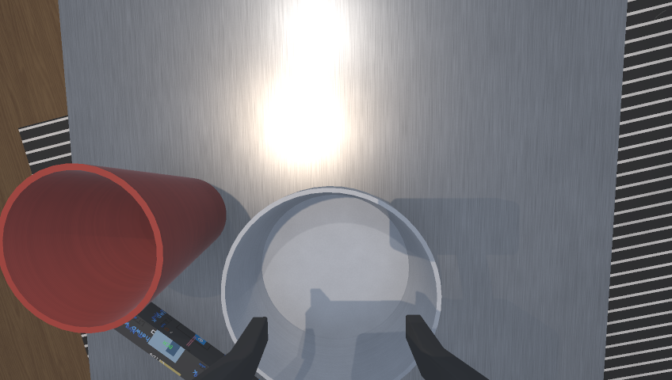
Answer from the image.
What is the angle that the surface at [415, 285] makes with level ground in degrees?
77
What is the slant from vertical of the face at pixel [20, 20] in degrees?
90
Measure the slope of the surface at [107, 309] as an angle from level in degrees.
83
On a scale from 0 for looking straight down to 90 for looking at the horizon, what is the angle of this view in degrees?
6
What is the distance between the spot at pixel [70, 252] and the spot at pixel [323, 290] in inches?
6.3
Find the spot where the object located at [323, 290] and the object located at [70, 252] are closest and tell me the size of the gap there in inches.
0.7
